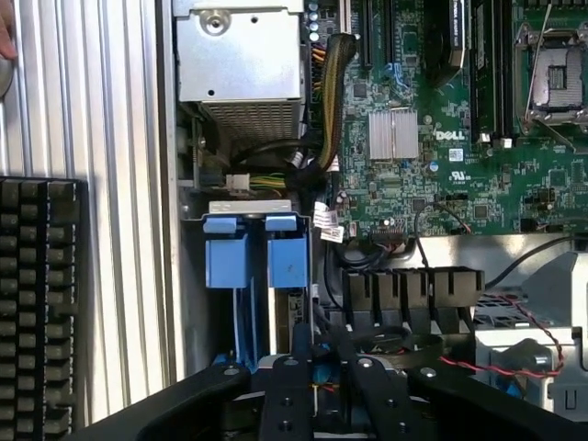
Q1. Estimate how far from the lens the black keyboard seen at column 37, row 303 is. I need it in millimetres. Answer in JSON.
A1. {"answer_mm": 327}

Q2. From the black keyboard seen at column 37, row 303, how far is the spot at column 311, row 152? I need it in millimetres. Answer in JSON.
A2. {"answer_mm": 286}

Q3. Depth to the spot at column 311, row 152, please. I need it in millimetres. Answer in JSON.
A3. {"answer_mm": 326}

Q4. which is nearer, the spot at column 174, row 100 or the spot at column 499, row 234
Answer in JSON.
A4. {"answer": "spot at column 174, row 100"}

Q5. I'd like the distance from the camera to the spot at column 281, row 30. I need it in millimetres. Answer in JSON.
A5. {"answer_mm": 183}

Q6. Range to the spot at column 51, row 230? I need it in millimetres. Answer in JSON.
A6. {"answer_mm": 316}

